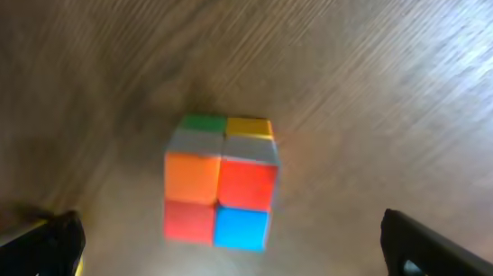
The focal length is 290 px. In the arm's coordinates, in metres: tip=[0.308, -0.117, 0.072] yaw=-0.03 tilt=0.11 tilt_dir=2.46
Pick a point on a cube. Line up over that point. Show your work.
Cube: at (222, 160)
Going straight down, the gripper lands at: (231, 175)
Offset right in the image ≈ -0.004 m
Offset up in the image ≈ 0.007 m
Image right, in the arm's axes = (cos(yaw), sin(yaw)) = (cos(-0.03), sin(-0.03)) = (1.000, -0.030)
Image up, in the arm's axes = (-sin(yaw), cos(yaw)) = (0.030, 1.000)
Move = offset right * image right + offset up * image up = -0.004 * (1.000, -0.030) + 0.007 * (0.030, 1.000) = (-0.004, 0.007) m
New position = tip + move = (0.308, -0.117) + (-0.004, 0.007) = (0.304, -0.110) m
Distance to move = sqrt((-0.004)^2 + 0.007^2) = 0.008 m
Lined up to begin with (within 0.02 m)? 0.008 < 0.02, so yes
